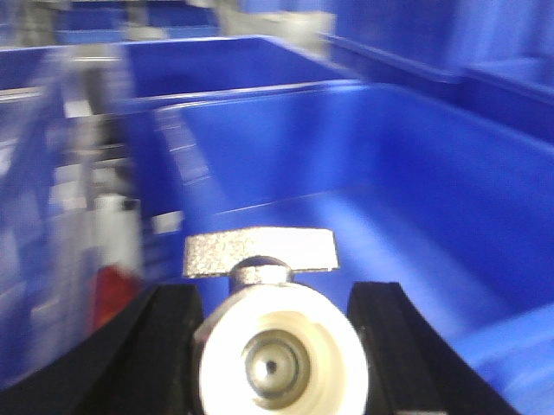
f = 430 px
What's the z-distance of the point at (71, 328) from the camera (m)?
0.443 metres
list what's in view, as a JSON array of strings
["blue bins", "white round gripper part with a metallic centre", "black gripper parts", "pale flat rectangular piece", "blurry red object"]
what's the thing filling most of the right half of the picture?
It's an open blue plastic bin that looks empty in the part we can see.
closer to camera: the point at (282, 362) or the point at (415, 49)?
the point at (282, 362)
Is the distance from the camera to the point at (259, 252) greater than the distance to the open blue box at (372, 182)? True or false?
false
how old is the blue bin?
The photo doesn't show how old it is, so I can't tell.
